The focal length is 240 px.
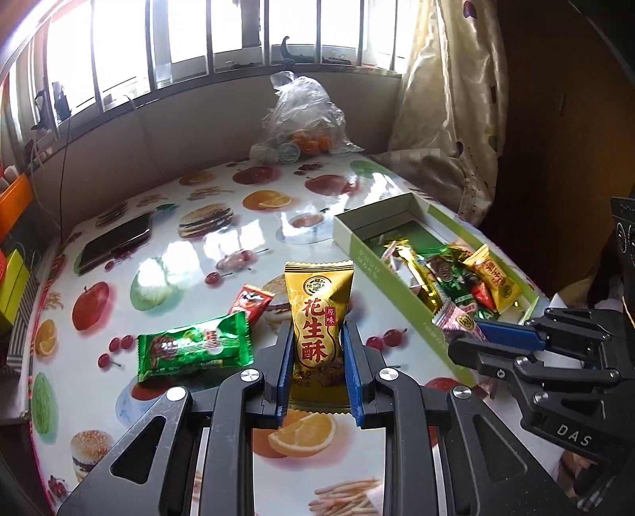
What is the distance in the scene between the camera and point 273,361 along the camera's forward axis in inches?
3.45

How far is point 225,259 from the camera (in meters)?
0.289

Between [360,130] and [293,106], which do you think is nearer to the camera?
[293,106]

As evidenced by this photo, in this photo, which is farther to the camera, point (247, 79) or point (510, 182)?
point (510, 182)

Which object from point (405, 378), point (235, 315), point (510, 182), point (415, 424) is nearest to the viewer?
point (415, 424)

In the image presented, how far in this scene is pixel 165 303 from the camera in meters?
0.242

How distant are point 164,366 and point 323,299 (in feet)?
0.560

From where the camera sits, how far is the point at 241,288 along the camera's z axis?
0.851ft

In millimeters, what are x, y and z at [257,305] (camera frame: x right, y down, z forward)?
(-55, 36, 224)

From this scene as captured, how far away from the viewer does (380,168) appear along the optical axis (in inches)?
18.40

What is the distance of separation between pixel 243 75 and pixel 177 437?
63.2 cm

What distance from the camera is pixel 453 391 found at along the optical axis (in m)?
0.065

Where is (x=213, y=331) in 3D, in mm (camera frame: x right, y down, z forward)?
(-93, 59, 202)

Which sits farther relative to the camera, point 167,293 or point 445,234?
point 445,234

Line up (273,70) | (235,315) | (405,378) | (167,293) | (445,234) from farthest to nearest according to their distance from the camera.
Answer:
(273,70) → (445,234) → (167,293) → (235,315) → (405,378)

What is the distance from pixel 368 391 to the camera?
7.3cm

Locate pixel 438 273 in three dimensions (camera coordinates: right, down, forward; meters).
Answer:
(0.135, 0.008, 0.246)

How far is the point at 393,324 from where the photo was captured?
22.8 cm

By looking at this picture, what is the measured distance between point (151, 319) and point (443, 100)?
890 mm

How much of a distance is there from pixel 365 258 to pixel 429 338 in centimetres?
10.8

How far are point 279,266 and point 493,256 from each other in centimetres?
26.9

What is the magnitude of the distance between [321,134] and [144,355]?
1.598 ft

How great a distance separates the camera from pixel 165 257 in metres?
0.292
